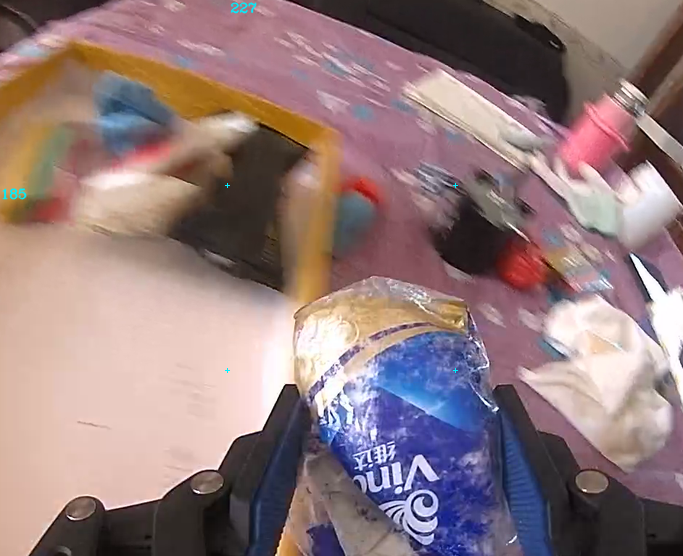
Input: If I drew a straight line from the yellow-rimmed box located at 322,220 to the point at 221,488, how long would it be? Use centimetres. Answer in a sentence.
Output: It's about 18 centimeters.
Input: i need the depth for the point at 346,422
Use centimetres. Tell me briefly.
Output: Roughly 11 centimeters from the viewpoint.
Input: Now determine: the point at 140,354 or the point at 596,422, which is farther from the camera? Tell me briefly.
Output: The point at 596,422.
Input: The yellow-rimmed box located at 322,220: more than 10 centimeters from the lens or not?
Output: yes
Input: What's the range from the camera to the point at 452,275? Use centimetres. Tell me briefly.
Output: Looks like 33 centimeters.
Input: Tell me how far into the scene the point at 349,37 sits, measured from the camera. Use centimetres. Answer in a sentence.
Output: It's roughly 65 centimeters from the lens.
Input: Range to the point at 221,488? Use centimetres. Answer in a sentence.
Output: It's about 8 centimeters away.
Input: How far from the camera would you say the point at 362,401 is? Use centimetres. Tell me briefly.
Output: About 11 centimeters.
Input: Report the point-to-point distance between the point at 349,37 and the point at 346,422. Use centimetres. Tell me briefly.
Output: Around 68 centimeters.
